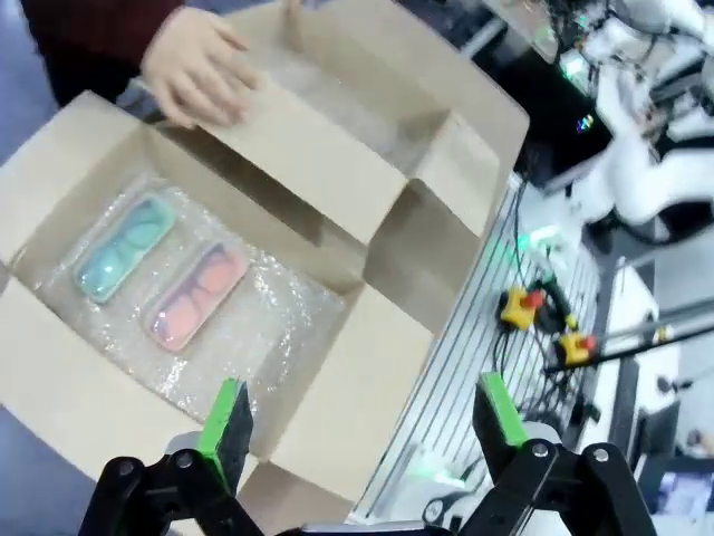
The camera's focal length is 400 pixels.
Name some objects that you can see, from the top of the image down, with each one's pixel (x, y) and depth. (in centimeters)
cardboard box: [411, 48], 86.9 cm
clear bubble wrap: [399, 145], 72.0 cm
cardboard box: [417, 222], 70.2 cm
clear bubble wrap: [277, 319], 54.4 cm
cardboard box: [336, 421], 42.6 cm

